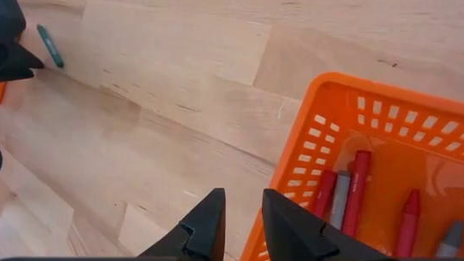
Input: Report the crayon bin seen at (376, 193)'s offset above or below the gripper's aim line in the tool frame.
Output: The gripper should go 22 millimeters down.
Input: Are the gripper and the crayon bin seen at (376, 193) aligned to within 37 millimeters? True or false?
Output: False.
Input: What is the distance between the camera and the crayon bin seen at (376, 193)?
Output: Depth: 158 millimeters.
